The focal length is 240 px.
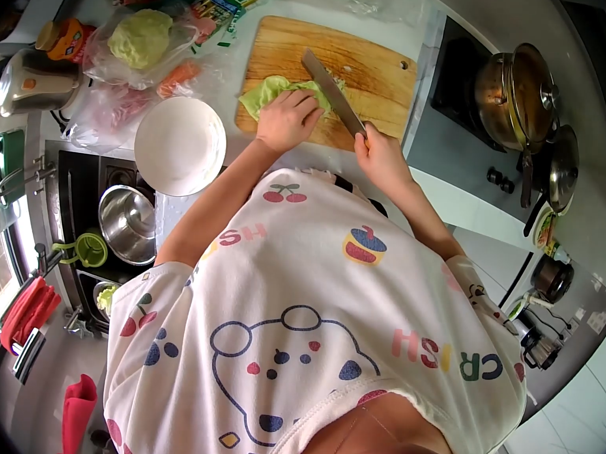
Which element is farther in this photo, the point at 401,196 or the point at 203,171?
the point at 203,171

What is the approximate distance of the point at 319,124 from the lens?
447 mm

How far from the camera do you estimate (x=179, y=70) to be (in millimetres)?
337

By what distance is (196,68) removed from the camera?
34.0 cm

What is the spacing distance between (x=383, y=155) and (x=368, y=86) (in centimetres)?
20.4

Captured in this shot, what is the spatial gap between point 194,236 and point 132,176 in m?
0.547

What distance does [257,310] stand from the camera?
17.7 centimetres

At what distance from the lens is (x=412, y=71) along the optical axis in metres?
0.417

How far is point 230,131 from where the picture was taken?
0.439 m

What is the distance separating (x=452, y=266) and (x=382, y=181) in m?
0.166

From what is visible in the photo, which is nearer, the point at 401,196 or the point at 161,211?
the point at 401,196

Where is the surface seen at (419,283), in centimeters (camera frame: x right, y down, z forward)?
(11.0, 5.4, 20.7)

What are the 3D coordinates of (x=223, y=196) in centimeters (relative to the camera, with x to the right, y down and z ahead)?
(-12.1, -4.6, 35.2)

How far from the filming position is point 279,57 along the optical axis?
1.239 feet

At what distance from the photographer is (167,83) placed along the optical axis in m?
0.335

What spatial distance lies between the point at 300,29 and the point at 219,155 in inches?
11.82

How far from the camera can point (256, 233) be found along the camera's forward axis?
0.230 meters

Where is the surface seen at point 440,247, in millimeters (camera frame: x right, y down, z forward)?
(213, 32, 333)

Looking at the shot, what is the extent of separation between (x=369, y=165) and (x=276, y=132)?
16.4 cm

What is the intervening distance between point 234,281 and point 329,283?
8.5 centimetres
